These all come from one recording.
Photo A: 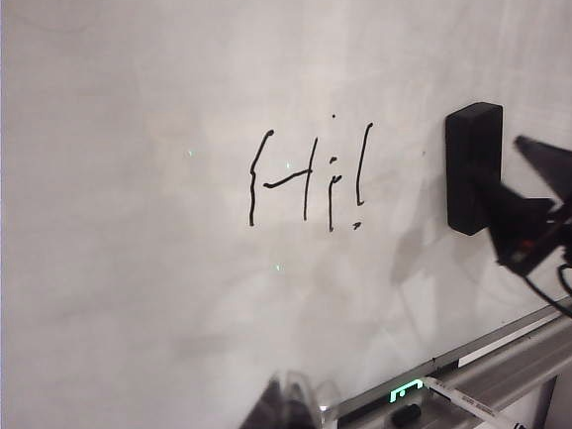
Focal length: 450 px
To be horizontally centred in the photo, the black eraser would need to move left.
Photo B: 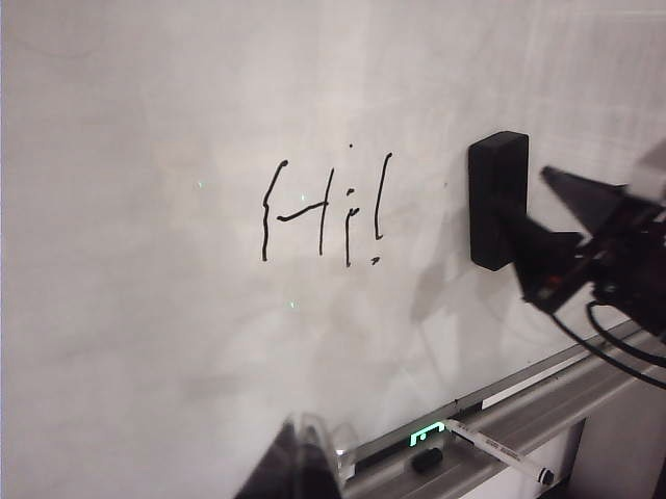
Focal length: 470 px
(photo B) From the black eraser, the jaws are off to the left as seen in the photo.
